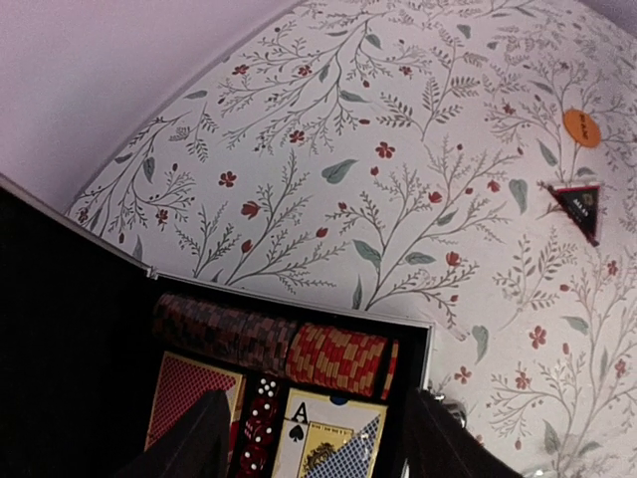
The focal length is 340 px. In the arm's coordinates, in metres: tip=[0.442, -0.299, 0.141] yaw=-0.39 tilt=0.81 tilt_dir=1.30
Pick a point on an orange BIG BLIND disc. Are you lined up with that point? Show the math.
Orange BIG BLIND disc: at (580, 124)
Going straight down, the gripper lands at: (338, 381)
Error right in the picture ≈ 0.262 m
Error up in the picture ≈ 0.218 m
Picture right, in the arm's axes = (cos(yaw), sin(yaw)) = (cos(-0.39), sin(-0.39)) = (0.925, -0.380)
Picture up, in the arm's axes = (-sin(yaw), cos(yaw)) = (0.380, 0.925)
Move = error right · picture right + error up · picture up = 0.262 · (0.925, -0.380) + 0.218 · (0.380, 0.925) = (0.325, 0.102) m
Goal = tip + move = (0.442, -0.299) + (0.325, 0.102) = (0.767, -0.197) m
Length of the move = √(0.325² + 0.102²) = 0.341 m
Lined up (within 0.02 m)? 0.341 ≥ 0.02, so no
